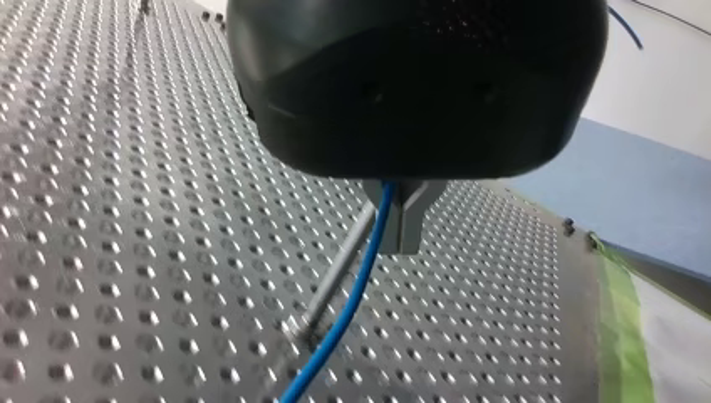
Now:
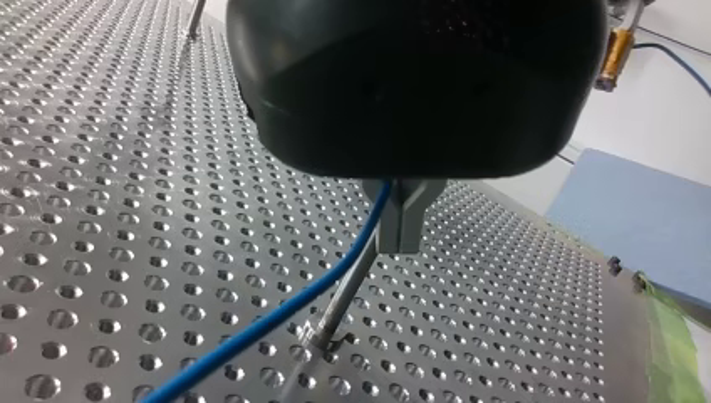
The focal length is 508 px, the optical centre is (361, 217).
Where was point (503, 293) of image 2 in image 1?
[467, 266]
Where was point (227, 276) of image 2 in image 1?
[211, 278]
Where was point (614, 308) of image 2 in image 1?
[568, 271]
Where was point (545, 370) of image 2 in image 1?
[507, 339]
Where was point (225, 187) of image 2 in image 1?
[199, 183]
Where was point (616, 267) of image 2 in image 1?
[569, 229]
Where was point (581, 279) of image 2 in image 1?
[537, 244]
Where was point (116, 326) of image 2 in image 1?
[114, 340]
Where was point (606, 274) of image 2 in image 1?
[560, 237]
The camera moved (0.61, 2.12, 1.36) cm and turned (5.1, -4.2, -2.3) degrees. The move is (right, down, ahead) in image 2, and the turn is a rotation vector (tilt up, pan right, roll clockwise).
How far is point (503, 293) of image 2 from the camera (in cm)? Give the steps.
Match in image 1: (467, 266)
Lens distortion: small
Without the rotation = (467, 266) rotated by (-5.1, 4.2, 2.3) degrees = (505, 319)
Parallax in y = 319 - 293 = 26 px
Pixels from centre = 319 - 217 = 102 px
Depth = (focal length * move down - pixels from centre * move ahead) / parallax = (508 * 2.12 - 102 * 1.36) / 26 = (1076.96 - 138.72) / 26 = 938.24 / 26 = 36.1 cm
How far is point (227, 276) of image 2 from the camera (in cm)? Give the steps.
Match in image 1: (211, 278)
Lens distortion: small
Without the rotation = (211, 278) rotated by (-5.1, 4.2, 2.3) degrees = (246, 318)
Parallax in y = 318 - 276 = 42 px
Pixels from centre = 318 - 217 = 101 px
Depth = (focal length * move down - pixels from centre * move ahead) / parallax = (508 * 2.12 - 101 * 1.36) / 42 = (1076.96 - 137.36) / 42 = 939.6 / 42 = 22.4 cm
